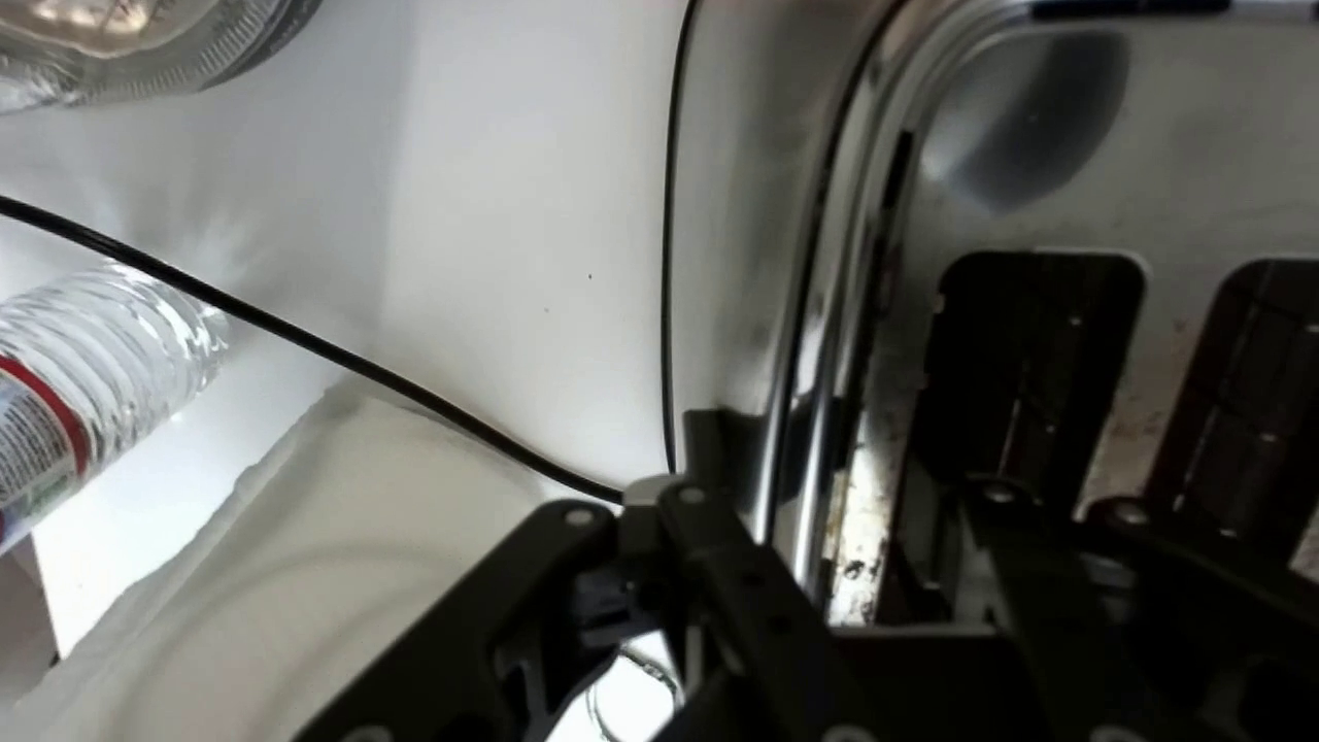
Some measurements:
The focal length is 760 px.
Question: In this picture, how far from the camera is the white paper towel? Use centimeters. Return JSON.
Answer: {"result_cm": 28.6}

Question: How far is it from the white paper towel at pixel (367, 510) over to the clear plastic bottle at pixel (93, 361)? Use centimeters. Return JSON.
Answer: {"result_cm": 10.2}

